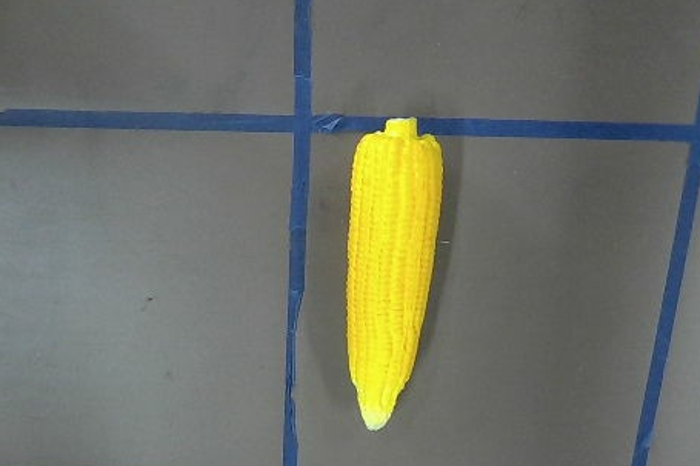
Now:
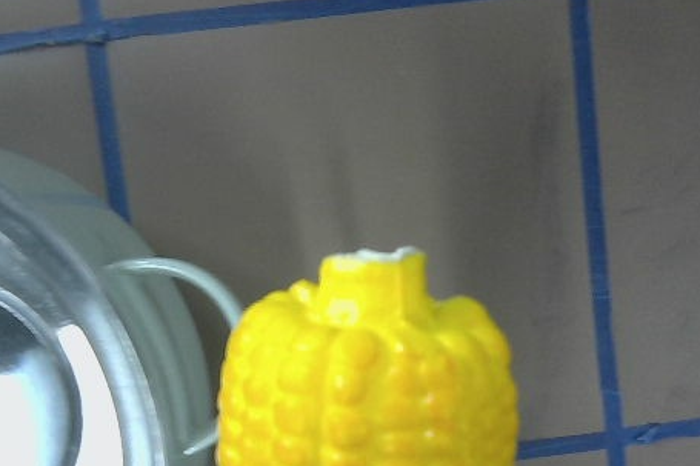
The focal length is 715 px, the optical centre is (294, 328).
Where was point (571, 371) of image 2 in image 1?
[269, 51]
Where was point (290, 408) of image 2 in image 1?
moved
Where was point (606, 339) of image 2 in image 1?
[304, 24]
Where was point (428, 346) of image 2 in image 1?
moved
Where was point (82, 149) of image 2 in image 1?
out of view
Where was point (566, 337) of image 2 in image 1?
[268, 17]
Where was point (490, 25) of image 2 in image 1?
out of view
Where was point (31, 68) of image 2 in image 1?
out of view
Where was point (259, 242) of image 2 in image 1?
out of view
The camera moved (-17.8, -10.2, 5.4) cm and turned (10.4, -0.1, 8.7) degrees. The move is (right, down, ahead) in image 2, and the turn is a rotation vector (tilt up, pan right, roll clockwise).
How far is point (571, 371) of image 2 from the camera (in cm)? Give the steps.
Match in image 1: (269, 51)
Lens distortion: small
With the camera's turn undone = (269, 51) rotated by (-10.4, 0.1, -8.7) degrees = (241, 198)
Parallax in x = 241 − 571 = -330 px
Pixels from centre = 241 − 294 = -53 px
Depth = (focal length × move right − pixels from centre × move ahead) ÷ parallax = (715 × (-17.8) − (-53) × 5.4) ÷ (-330) = (-12727 − (-286.2)) ÷ (-330) = -12440.8 ÷ (-330) = 37.7 cm
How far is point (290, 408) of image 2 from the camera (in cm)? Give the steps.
Match in image 1: it moved, so can't triangulate
Estimated depth ≈ 10.4 cm
